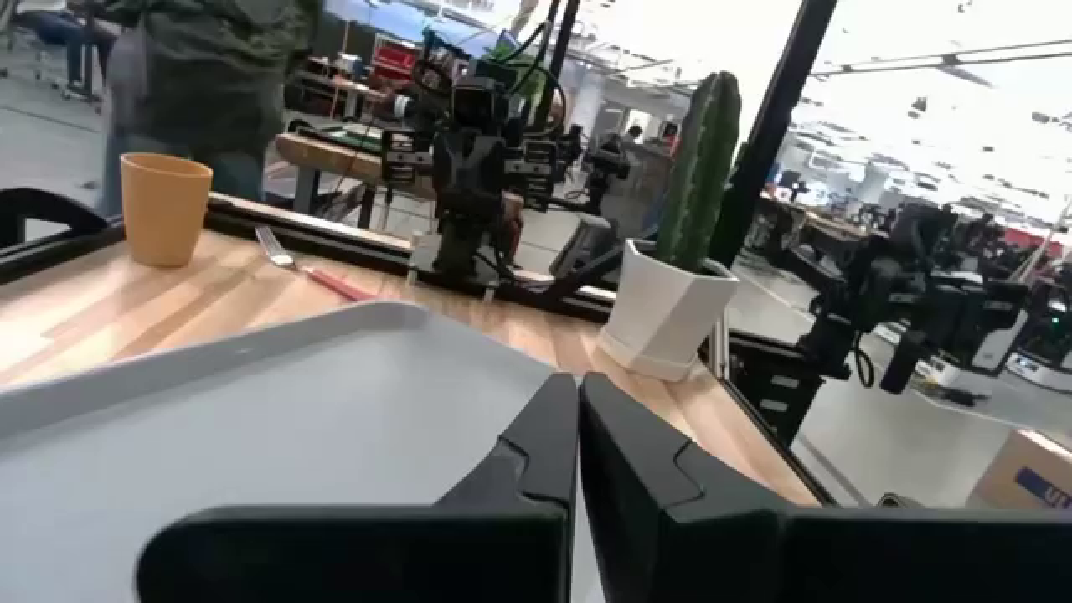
Sliding the camera sideways to centre the cup, which way should it move, left or right? -> Left.
In a horizontally flipped print of this photo, which half, right or left, should you tell a friend to check for the cup? -> Right.
